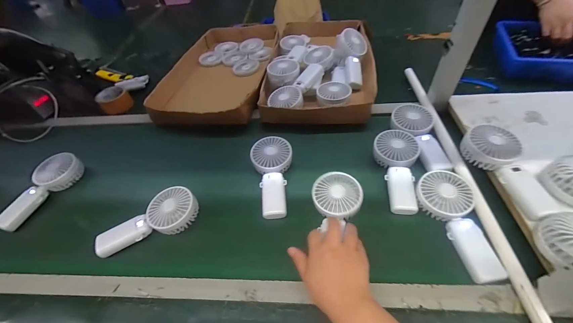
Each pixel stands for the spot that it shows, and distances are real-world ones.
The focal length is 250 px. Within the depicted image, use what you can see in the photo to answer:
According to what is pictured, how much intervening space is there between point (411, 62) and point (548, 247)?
598 mm

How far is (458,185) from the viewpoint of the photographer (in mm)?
438

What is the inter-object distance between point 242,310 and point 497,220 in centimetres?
43.8

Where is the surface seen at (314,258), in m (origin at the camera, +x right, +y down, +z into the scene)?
(0.039, 0.135, 0.344)

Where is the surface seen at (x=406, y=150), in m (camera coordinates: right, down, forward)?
(0.240, -0.021, 0.495)

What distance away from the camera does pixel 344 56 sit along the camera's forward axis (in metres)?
0.710

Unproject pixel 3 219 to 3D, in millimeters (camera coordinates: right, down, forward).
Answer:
(-535, 110, 469)

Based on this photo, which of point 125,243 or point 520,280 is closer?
point 520,280

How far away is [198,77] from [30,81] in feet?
1.602

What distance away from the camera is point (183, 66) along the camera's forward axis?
0.810 m

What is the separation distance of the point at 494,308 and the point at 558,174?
0.242 m

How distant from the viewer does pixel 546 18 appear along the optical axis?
26.28 inches

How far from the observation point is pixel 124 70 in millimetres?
917

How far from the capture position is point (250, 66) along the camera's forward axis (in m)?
0.809

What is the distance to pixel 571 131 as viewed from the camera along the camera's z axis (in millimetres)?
486

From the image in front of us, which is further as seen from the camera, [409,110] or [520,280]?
[409,110]

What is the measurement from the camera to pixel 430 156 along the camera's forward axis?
504 mm

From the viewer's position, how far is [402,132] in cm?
52.0

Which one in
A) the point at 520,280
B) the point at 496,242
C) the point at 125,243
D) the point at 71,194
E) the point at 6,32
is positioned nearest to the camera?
the point at 520,280

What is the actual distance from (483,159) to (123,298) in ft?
2.096

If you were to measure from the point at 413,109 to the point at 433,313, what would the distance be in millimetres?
404

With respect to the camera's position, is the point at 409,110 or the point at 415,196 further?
the point at 409,110

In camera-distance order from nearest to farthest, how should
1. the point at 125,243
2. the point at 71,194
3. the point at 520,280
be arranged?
the point at 520,280 → the point at 125,243 → the point at 71,194
